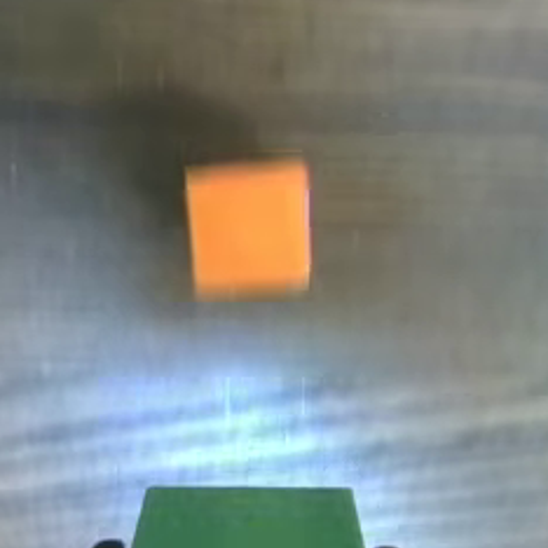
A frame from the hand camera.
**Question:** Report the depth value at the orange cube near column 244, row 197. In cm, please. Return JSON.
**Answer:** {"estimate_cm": 18.4}

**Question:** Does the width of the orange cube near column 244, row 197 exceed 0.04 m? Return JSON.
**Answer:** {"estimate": false}

